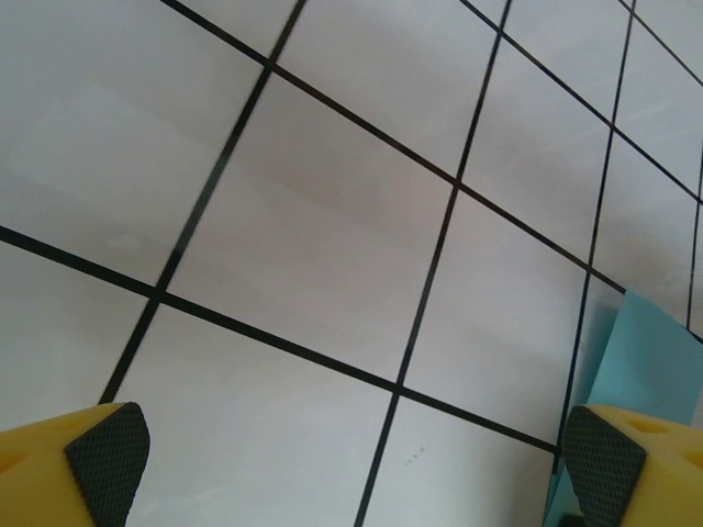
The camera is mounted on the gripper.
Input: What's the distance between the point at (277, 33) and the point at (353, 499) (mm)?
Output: Approximately 186 mm
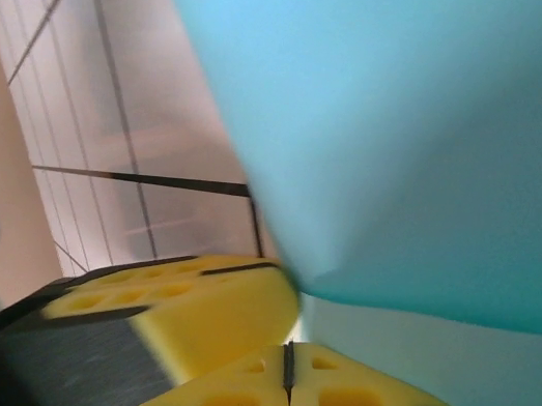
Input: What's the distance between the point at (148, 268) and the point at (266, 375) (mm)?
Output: Approximately 70 mm
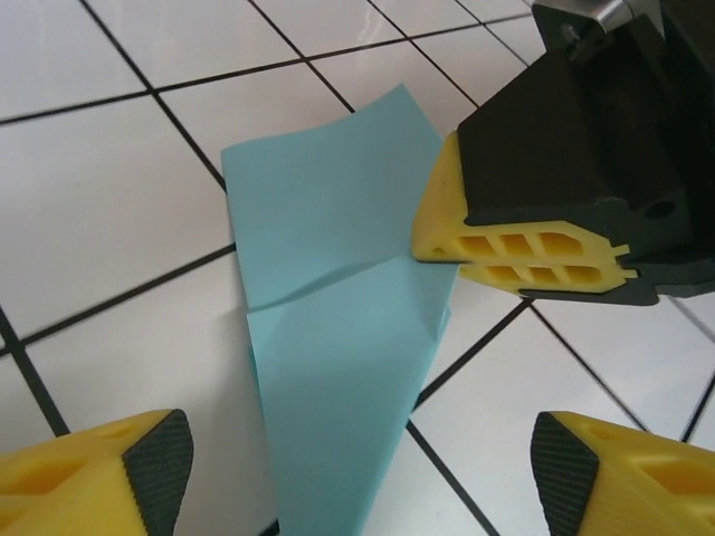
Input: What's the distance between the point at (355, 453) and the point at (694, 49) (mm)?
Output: Approximately 142 mm
